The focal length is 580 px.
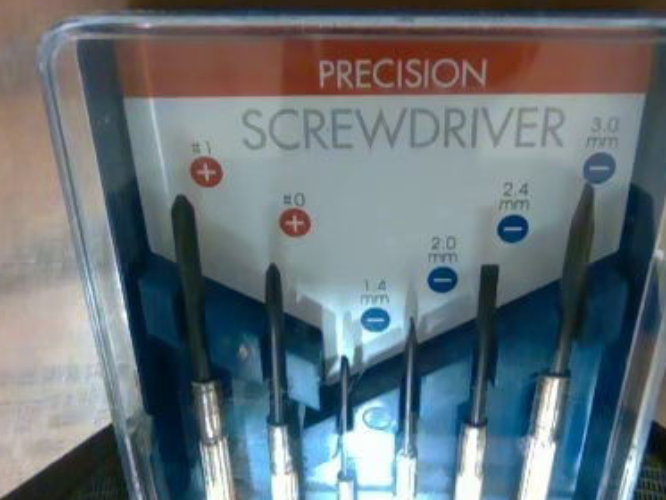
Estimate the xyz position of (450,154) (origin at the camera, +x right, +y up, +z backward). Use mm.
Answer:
(15, 12, -72)

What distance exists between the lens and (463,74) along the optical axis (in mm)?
67

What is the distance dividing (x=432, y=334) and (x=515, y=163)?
0.027 metres

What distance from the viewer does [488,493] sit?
91 mm

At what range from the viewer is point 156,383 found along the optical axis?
84 millimetres

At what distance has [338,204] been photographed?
0.250 feet

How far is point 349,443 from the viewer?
8.8 cm

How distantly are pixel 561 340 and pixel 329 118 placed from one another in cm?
4.4

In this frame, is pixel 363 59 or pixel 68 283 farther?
pixel 68 283

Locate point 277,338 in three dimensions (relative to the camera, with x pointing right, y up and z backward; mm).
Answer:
(-8, -12, -82)

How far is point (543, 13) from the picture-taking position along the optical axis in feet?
0.224

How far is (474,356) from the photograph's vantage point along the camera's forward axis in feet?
0.265

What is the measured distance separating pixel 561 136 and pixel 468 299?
0.99 inches

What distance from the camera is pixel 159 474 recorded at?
91mm

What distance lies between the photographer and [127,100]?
0.234ft

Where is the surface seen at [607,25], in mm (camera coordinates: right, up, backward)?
(30, 25, -62)

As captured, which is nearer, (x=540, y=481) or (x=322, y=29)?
(x=322, y=29)

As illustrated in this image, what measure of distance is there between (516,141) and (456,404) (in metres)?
0.039

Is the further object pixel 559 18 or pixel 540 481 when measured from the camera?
pixel 540 481

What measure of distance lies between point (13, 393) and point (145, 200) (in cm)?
4.6

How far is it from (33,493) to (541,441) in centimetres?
6.7
